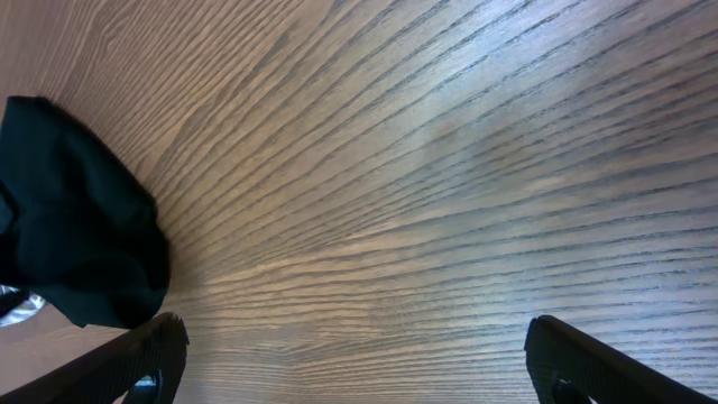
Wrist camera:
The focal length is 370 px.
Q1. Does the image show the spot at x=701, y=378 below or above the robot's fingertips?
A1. below

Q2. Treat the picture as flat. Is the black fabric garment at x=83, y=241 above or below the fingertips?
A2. above

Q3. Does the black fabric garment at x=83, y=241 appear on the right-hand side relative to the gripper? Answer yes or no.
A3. no

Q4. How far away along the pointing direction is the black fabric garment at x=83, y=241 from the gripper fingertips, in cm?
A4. 20.8 cm

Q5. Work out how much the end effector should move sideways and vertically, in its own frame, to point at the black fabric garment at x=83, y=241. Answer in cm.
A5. left by 24.8 cm; down by 9.9 cm

